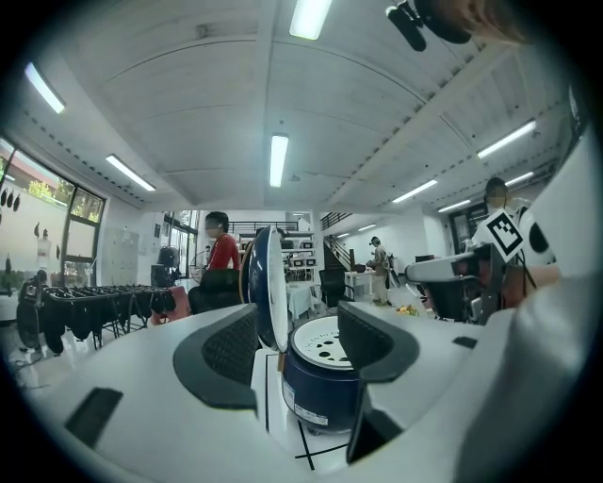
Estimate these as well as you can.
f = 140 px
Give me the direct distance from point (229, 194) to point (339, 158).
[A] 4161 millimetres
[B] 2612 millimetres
B
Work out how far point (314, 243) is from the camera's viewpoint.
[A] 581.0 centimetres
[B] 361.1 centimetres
B
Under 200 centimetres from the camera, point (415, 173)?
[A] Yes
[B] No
B
